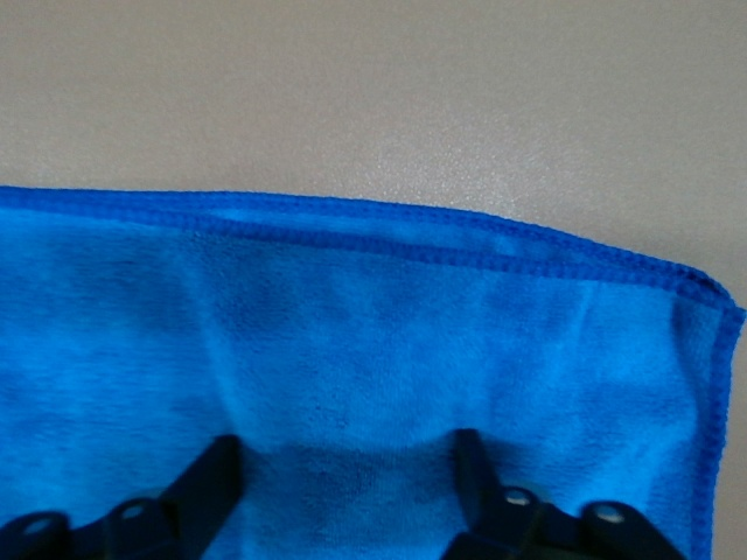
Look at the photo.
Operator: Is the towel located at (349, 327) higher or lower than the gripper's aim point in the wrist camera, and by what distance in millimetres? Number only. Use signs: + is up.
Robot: 49
